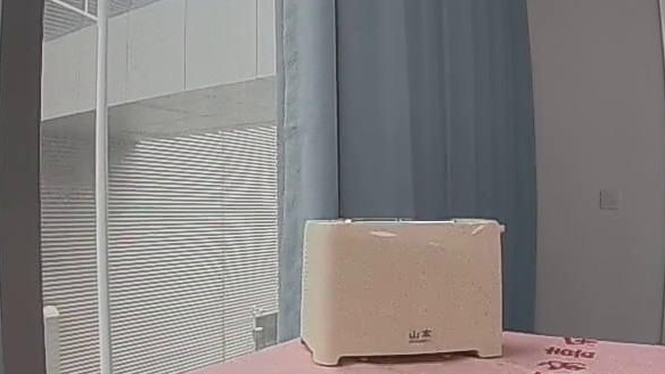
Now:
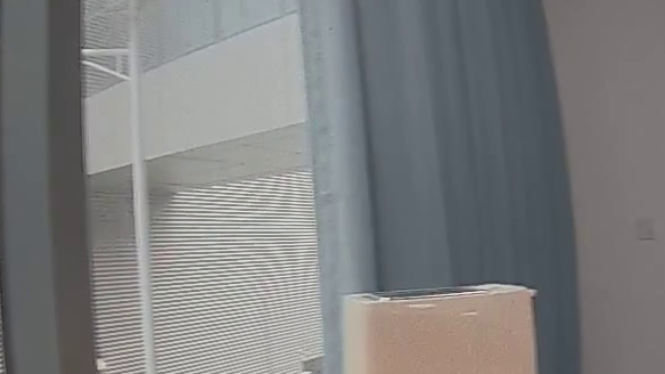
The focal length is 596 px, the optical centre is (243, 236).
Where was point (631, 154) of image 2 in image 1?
[599, 122]
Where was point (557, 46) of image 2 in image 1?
[533, 9]
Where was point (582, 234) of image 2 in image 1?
[544, 198]
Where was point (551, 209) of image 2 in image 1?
[516, 170]
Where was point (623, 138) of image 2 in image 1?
[592, 106]
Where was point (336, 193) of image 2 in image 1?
[301, 125]
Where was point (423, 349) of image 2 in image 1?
[385, 278]
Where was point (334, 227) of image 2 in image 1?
[297, 161]
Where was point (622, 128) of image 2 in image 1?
[592, 96]
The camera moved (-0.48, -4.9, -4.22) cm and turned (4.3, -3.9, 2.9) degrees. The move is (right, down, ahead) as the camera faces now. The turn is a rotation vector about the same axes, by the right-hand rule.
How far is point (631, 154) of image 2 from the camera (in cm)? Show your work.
Same point in image 1: (599, 122)
Lens distortion: too large to triangulate
Estimated depth: about 231.8 cm
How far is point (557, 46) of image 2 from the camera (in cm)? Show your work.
Same point in image 1: (533, 9)
Lens distortion: too large to triangulate
Estimated depth: about 252.6 cm
